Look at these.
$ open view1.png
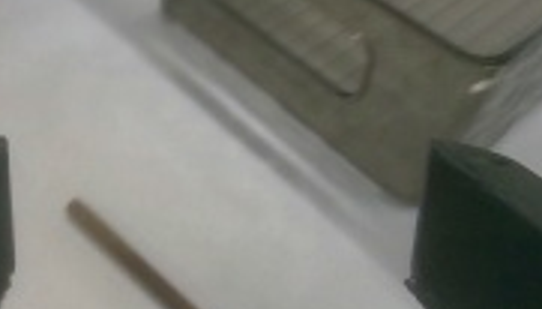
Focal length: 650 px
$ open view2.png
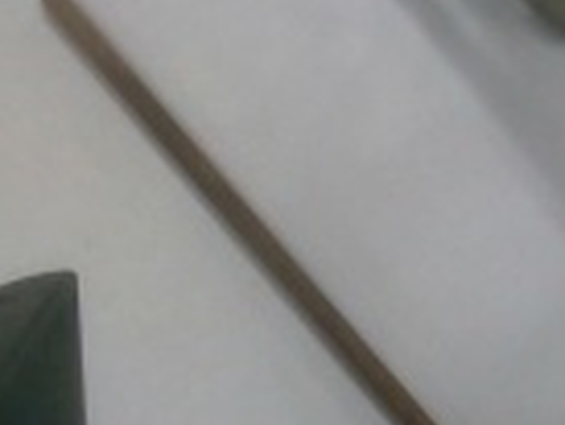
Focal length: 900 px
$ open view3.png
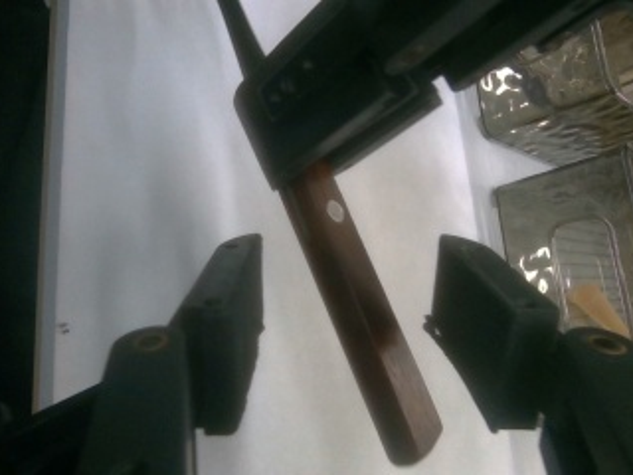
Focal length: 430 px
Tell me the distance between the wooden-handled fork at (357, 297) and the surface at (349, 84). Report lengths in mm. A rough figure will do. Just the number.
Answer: 47
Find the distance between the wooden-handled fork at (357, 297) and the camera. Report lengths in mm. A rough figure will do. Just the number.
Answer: 99
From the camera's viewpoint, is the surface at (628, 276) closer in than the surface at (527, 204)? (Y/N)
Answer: Y
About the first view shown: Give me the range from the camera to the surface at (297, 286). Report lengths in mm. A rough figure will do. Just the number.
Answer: 226
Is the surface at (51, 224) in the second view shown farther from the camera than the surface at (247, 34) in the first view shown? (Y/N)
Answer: N
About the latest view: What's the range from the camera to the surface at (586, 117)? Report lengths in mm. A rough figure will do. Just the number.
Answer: 265
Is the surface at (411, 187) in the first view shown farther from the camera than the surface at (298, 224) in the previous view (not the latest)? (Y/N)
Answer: Y
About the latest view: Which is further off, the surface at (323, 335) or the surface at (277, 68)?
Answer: surface at (323, 335)
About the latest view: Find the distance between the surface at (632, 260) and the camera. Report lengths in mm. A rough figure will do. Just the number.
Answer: 217
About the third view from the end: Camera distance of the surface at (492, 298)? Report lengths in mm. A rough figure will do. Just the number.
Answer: 88
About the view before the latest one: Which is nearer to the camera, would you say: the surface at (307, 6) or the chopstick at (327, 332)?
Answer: chopstick at (327, 332)
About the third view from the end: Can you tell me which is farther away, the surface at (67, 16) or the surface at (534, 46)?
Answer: surface at (67, 16)
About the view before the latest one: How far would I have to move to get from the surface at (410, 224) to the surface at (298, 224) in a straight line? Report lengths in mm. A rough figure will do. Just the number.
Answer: 24
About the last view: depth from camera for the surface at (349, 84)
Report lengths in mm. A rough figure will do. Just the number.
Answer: 80
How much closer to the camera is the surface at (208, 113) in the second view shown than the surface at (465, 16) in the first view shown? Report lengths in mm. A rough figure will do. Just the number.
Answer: 110
